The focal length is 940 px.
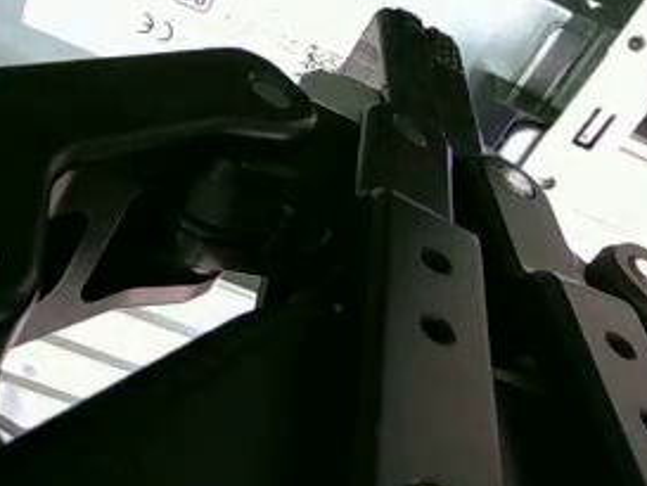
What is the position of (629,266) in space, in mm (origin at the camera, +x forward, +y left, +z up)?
(118, -38, -3)

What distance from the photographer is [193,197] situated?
110 millimetres

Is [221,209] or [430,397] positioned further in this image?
[221,209]

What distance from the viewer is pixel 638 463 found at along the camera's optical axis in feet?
0.256

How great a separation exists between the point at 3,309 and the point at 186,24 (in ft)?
0.507

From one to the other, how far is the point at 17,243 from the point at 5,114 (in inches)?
0.74

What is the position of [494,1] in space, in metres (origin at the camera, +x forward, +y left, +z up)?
(0.210, -0.039, 0.055)

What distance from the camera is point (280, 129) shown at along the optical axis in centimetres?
11.5

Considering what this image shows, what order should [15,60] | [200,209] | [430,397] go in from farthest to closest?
[15,60] → [200,209] → [430,397]

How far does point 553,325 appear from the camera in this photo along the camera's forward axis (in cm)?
9.6

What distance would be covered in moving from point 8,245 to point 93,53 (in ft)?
0.511

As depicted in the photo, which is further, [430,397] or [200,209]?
[200,209]

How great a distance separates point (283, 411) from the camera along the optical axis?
0.080 metres

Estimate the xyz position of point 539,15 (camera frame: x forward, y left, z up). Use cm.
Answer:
(21.1, -5.0, 5.2)

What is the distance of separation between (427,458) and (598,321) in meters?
0.035

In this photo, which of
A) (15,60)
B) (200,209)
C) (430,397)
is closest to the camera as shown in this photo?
(430,397)

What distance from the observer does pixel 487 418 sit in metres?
0.077

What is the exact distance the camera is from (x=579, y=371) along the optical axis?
3.53 inches

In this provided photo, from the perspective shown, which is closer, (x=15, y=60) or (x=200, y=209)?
(x=200, y=209)

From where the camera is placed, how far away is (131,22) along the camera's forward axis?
217mm

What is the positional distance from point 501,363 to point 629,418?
2.1cm

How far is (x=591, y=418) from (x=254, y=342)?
0.100 feet

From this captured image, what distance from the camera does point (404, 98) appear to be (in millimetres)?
136
